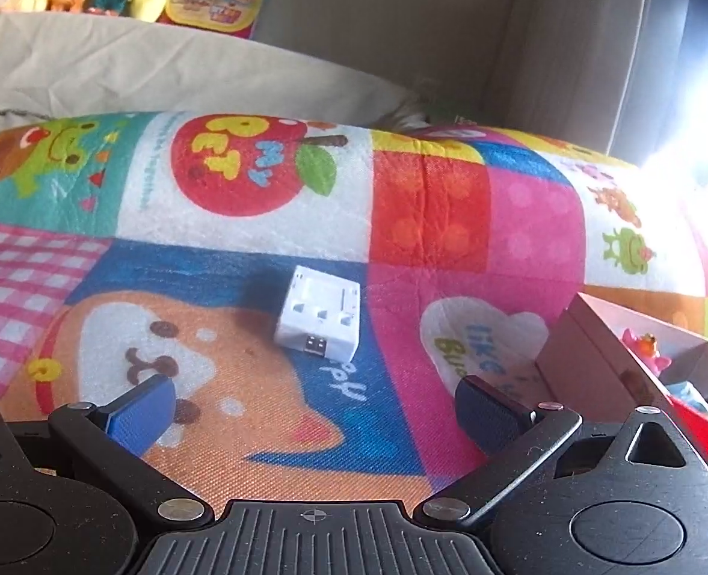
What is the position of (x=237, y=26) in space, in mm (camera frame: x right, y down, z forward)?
(-283, -660, 976)

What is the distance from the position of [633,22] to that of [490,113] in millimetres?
488

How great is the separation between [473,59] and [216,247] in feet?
3.381

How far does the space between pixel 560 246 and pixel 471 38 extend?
3.064 ft

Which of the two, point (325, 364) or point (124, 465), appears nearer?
point (124, 465)

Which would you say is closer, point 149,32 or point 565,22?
point 565,22

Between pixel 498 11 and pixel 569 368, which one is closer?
pixel 569 368

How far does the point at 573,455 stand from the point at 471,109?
115.8cm

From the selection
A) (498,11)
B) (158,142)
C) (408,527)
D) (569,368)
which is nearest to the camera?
(408,527)

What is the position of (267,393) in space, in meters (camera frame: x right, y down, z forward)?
(-0.044, 0.054, 0.223)

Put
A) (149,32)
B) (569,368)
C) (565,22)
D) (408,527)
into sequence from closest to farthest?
1. (408,527)
2. (569,368)
3. (565,22)
4. (149,32)

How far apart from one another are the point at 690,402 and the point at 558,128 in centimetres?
63.6

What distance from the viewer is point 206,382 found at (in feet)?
0.698

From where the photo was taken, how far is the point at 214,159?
1.117ft

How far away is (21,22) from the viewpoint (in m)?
0.751

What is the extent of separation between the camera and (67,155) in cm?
32.4

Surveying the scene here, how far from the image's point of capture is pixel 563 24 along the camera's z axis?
2.389 ft

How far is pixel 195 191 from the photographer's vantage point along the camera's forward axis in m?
0.334

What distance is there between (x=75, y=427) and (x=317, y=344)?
0.607ft

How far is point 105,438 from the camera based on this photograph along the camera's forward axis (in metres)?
0.079

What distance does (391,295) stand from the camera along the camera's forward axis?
0.346 m

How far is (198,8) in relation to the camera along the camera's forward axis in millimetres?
951

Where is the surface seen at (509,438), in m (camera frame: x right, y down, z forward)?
(0.041, 0.039, 0.107)
